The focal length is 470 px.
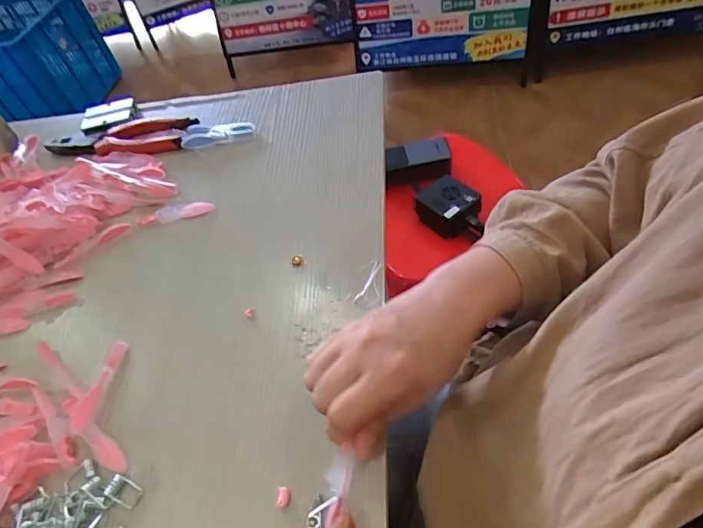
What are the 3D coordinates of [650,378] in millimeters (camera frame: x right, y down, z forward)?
(129, 50, 205)

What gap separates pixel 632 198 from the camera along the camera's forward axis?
0.338 metres

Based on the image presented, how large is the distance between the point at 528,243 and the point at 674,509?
0.195 m

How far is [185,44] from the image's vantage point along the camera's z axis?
8.289ft

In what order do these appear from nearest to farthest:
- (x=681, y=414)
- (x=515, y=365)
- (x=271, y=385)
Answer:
1. (x=681, y=414)
2. (x=515, y=365)
3. (x=271, y=385)

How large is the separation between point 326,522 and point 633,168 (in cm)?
31.1

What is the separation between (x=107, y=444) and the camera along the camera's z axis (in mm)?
320

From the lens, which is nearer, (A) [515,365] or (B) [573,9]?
(A) [515,365]

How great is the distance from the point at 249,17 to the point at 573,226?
214.9cm

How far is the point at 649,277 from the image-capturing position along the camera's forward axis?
22.7 centimetres

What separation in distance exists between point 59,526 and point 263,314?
0.189m

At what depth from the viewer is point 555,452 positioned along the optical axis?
0.767 feet

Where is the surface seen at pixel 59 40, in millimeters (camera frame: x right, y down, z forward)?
(-1226, -937, 1920)

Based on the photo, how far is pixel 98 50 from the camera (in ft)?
6.821

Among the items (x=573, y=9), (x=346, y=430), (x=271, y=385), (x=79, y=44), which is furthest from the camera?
(x=79, y=44)

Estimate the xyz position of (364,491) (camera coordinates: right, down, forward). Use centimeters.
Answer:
(0.8, 13.8, 28.1)

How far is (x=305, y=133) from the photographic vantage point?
496 mm

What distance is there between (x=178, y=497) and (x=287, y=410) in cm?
8.8

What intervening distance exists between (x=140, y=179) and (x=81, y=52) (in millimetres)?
1984

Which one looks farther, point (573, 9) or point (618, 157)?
point (573, 9)

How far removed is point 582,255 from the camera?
339 millimetres

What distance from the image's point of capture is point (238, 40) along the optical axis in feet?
6.900
